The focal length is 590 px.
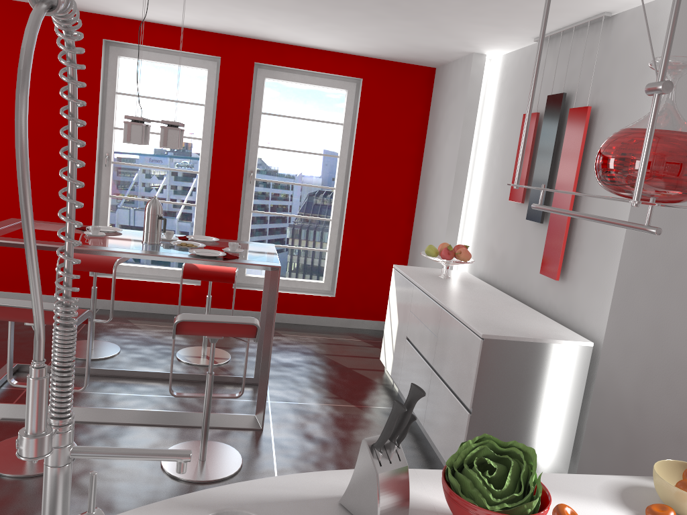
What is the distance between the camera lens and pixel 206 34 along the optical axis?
17.2 feet

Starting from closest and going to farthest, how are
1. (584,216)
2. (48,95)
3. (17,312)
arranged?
1. (584,216)
2. (17,312)
3. (48,95)

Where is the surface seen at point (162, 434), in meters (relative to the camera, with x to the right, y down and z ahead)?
(-1.01, 0.99, 3.33)

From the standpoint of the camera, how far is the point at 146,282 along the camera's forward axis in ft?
18.2

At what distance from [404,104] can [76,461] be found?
411 centimetres

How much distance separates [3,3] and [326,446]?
4.49 metres

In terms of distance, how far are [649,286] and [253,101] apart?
13.3 feet

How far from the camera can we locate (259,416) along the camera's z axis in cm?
356

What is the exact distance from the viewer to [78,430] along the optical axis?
3268 mm

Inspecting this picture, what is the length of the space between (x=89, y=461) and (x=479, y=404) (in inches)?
77.7

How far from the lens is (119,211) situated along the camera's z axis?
18.1 feet

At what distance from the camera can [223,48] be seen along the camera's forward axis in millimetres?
5300

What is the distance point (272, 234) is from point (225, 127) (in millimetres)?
1097

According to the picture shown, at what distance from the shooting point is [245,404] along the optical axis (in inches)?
152

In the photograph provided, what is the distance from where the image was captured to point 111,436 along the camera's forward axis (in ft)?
10.6

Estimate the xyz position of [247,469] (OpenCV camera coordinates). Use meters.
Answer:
(-0.50, 1.10, 3.09)

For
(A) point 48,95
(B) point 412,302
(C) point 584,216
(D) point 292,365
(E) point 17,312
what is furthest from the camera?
(A) point 48,95

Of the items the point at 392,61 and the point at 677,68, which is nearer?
the point at 677,68

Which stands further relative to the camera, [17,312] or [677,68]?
[17,312]

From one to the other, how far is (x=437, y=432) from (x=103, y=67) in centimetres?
420

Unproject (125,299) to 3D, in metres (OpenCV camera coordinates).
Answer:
(-2.04, 0.39, 5.55)

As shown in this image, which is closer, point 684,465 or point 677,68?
point 677,68

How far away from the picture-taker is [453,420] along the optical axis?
10.5 ft
